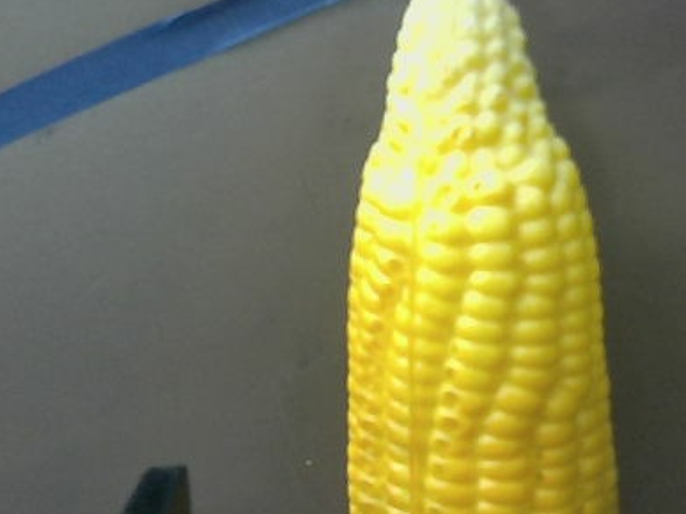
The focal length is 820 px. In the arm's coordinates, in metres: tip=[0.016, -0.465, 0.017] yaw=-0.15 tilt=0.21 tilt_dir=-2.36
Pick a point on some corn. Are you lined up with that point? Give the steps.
Corn: at (481, 443)
Going straight down, the gripper lands at: (433, 483)
Gap right in the picture ≈ 0.009 m
Gap up in the picture ≈ 0.026 m
Picture right, in the arm's axes = (cos(yaw), sin(yaw)) = (cos(-0.15), sin(-0.15)) = (0.989, -0.149)
Picture up, in the arm's axes = (-sin(yaw), cos(yaw)) = (0.149, 0.989)
Move = gap right · picture right + gap up · picture up = 0.009 · (0.989, -0.149) + 0.026 · (0.149, 0.989) = (0.013, 0.024) m
Target = tip + move = (0.016, -0.465) + (0.013, 0.024) = (0.029, -0.441) m
Distance to move = √(0.013² + 0.024²) = 0.027 m
Lined up (within 0.02 m)? 0.027 ≥ 0.02, so no
